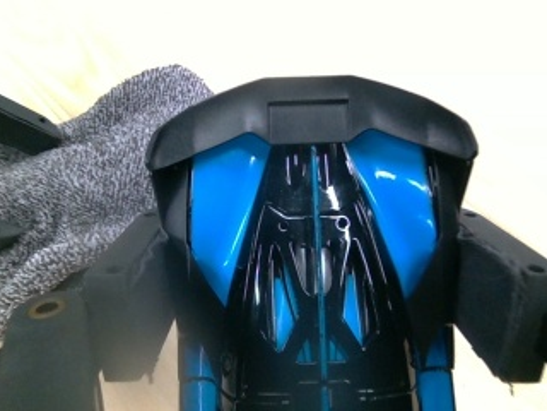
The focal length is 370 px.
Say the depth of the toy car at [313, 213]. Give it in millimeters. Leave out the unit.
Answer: 75
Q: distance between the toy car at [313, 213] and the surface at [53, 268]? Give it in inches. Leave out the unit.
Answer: 5.0
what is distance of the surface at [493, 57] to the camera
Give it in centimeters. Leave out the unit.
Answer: 23.6
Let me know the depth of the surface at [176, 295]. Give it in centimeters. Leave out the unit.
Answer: 7.7
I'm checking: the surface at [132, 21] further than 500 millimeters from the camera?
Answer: no
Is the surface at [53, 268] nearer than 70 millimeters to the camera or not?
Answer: no
